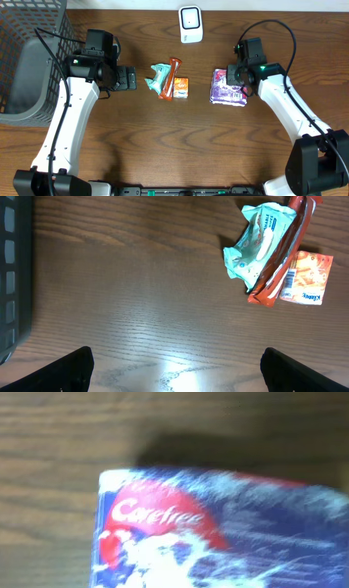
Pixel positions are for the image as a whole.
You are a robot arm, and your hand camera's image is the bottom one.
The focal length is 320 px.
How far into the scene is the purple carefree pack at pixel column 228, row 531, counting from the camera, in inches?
5.3 in.
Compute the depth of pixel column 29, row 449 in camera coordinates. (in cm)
22.0 cm.
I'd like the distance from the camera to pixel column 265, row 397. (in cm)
19.7 cm.
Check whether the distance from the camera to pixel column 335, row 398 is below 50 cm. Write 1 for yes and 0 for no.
1
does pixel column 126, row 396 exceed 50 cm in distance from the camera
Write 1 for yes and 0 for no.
0
